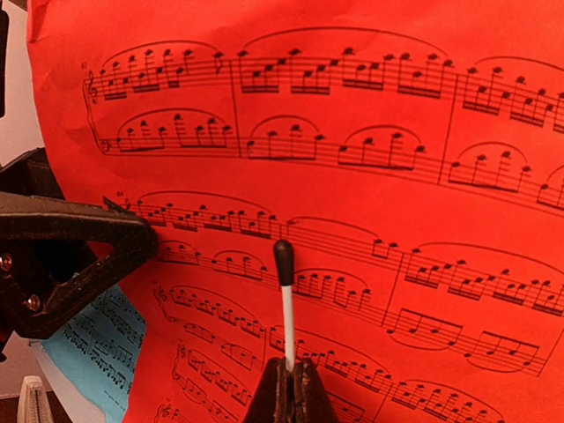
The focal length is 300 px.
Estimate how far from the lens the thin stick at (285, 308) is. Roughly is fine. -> about 9 centimeters
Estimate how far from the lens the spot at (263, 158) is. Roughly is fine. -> about 8 centimeters
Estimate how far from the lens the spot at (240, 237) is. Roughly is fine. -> about 9 centimeters
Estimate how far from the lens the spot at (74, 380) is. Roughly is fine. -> about 17 centimeters
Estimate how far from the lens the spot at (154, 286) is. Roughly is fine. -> about 12 centimeters
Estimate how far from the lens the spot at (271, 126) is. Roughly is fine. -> about 7 centimeters
